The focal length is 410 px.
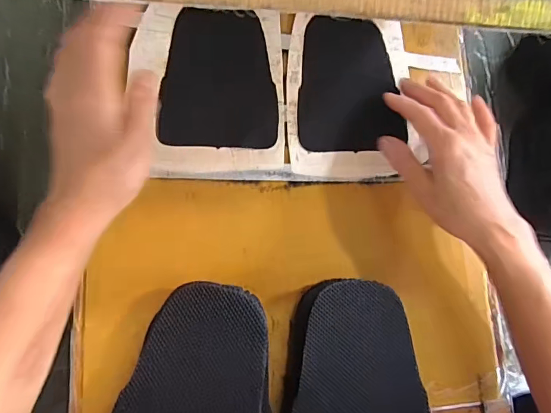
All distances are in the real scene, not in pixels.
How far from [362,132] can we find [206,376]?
0.24m

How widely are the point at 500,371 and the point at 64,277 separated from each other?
362 millimetres

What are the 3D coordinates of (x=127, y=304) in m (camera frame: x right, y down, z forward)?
(-0.118, 0.079, 0.336)

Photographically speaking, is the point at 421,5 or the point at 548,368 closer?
the point at 421,5

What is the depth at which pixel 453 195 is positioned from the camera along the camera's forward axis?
0.31 m

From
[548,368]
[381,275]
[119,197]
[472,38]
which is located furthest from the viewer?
[472,38]

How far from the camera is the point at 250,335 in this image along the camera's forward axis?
0.31 m

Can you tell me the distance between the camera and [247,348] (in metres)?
0.31

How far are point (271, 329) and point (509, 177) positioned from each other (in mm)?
311

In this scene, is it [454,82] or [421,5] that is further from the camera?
[454,82]

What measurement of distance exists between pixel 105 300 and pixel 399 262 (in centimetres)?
25.2

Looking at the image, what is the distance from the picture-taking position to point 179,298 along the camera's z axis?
31.0 centimetres

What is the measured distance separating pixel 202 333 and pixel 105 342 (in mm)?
80

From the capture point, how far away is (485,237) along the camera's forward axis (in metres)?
0.30

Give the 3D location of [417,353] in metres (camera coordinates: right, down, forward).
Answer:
(0.128, 0.131, 0.363)

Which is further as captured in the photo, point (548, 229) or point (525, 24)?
point (548, 229)

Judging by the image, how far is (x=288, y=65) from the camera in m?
0.38

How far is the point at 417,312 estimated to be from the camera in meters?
0.37

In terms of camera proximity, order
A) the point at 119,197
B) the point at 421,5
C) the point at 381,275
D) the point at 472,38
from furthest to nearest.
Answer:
the point at 472,38 → the point at 381,275 → the point at 119,197 → the point at 421,5

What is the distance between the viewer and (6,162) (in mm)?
393

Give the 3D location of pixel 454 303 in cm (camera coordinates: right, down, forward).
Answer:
(16.4, 8.8, 36.8)

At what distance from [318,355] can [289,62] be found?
10.17 inches

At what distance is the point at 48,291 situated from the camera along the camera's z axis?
0.26 meters
